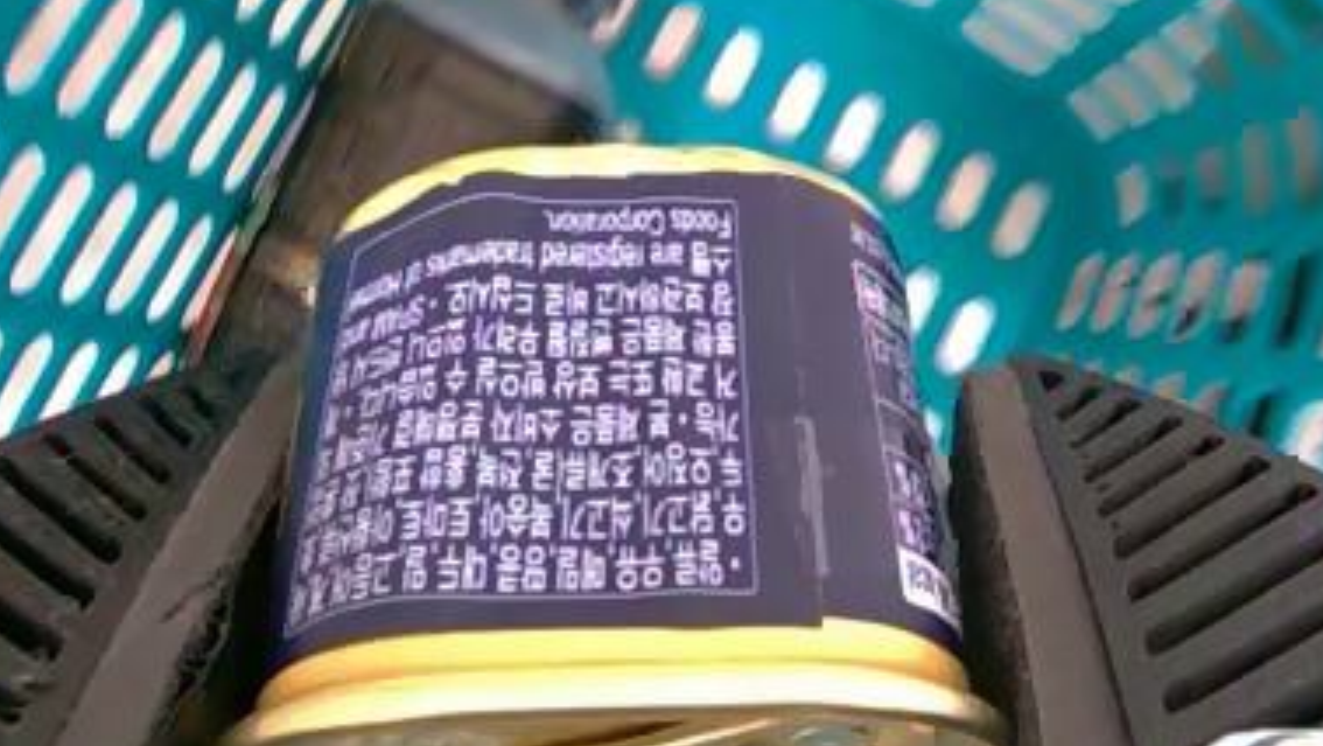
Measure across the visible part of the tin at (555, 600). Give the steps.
Actual span ≈ 4.7 cm
Opposite edges: (281, 600), (953, 600)
Span in pixels = 953 - 281 = 672 px
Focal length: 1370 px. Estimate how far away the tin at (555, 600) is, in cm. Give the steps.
Distance = focal length · actual span / span in pixels = 1370 · 4.7 / 672 = 9.6 cm
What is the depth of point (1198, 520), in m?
0.10
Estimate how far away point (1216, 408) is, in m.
0.28
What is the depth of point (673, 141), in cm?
37.8
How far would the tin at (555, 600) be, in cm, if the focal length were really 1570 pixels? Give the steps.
Distance = focal length · actual span / span in pixels = 1570 · 4.7 / 672 = 11.0 cm
